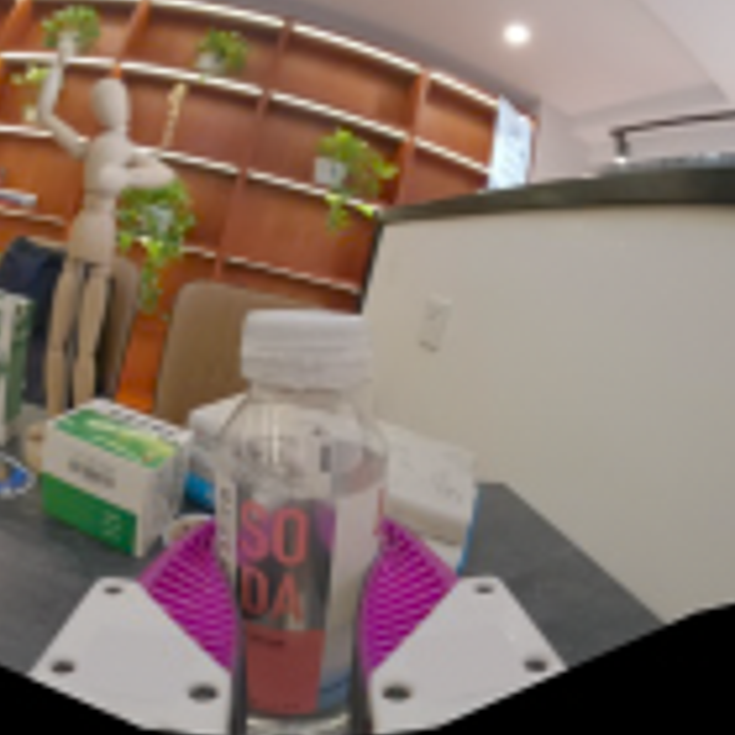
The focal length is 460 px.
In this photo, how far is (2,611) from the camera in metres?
0.16

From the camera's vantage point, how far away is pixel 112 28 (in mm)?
1666

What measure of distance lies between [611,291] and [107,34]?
8.644ft

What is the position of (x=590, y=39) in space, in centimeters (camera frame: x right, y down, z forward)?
(115.8, -148.3, 154.0)

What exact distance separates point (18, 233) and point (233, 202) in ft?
4.05

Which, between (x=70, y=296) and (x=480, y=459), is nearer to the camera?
(x=70, y=296)

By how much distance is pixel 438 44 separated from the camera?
6.602 ft

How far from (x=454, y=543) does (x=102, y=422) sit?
264mm

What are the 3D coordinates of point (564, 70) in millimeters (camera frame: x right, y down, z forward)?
(1139, -1521, 1897)

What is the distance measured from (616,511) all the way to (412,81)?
2.51m

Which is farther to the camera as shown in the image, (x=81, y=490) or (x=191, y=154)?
(x=191, y=154)

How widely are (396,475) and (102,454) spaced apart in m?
0.21

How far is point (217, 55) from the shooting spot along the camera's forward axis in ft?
5.87

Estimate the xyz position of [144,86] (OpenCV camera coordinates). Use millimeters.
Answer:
(-1108, -1453, 1836)

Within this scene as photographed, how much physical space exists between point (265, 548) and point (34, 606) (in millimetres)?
195

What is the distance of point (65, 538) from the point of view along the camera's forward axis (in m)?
0.24

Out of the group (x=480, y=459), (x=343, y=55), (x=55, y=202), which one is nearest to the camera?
(x=480, y=459)

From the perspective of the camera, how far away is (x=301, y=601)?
0.10 m

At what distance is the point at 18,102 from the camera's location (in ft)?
5.29

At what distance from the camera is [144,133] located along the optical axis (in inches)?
75.24

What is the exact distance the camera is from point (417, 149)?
229.5cm

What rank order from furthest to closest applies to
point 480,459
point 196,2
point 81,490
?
point 196,2
point 480,459
point 81,490

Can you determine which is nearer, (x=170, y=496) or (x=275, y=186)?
(x=170, y=496)
